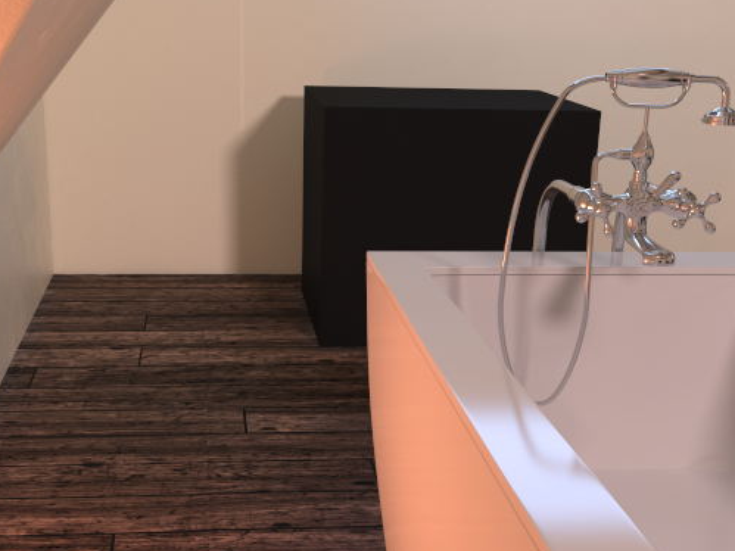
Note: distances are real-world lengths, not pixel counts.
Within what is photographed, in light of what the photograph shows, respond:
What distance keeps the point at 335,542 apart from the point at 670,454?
76cm

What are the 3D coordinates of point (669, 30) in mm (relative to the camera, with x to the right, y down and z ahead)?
(1192, -961, 5262)

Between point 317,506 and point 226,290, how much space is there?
2.15m

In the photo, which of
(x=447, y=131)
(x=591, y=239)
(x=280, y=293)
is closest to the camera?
(x=591, y=239)

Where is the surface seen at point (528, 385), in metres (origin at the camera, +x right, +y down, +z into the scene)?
(0.29, 0.20, 2.38)

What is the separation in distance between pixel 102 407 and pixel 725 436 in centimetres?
183

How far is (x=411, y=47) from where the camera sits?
516 cm

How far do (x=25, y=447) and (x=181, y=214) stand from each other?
205 centimetres

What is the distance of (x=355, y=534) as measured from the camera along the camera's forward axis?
2786mm

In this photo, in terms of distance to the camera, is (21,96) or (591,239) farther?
(591,239)

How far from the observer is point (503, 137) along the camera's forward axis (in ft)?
13.6

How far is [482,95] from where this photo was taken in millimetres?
4640

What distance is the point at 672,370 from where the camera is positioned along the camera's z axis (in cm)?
241

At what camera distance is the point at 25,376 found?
3851 millimetres

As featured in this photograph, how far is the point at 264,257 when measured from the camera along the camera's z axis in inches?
208

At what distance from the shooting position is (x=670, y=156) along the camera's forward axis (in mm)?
5386

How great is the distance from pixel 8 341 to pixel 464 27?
222 centimetres

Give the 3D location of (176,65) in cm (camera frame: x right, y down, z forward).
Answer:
(-73, -79, 507)

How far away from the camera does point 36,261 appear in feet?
15.3

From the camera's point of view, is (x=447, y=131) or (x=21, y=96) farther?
(x=447, y=131)

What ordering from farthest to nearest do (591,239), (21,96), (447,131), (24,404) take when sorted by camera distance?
(447,131), (24,404), (591,239), (21,96)

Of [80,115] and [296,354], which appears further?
[80,115]

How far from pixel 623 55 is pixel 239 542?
3183 millimetres
